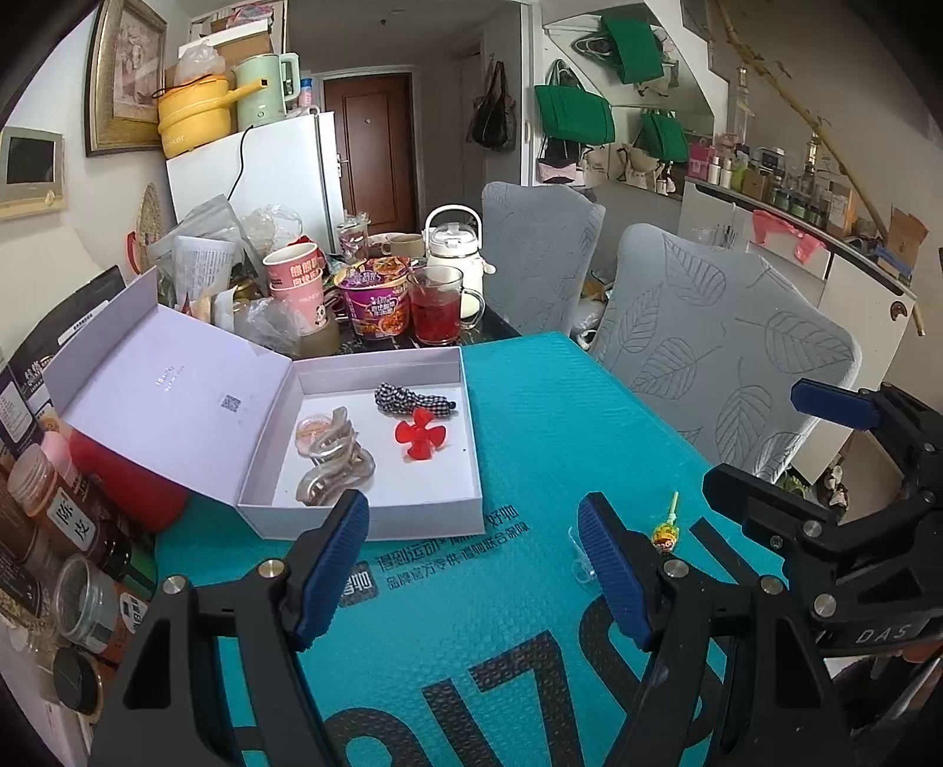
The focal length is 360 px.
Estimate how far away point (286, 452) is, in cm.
38.0
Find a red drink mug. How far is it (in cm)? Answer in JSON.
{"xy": [437, 310], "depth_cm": 52.1}
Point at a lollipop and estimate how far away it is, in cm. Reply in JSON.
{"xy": [665, 531], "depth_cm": 27.4}
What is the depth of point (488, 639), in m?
0.236
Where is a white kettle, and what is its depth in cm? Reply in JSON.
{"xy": [454, 248], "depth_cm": 54.3}
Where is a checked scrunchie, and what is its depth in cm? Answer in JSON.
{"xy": [413, 400], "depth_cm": 40.9}
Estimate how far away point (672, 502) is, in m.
0.316
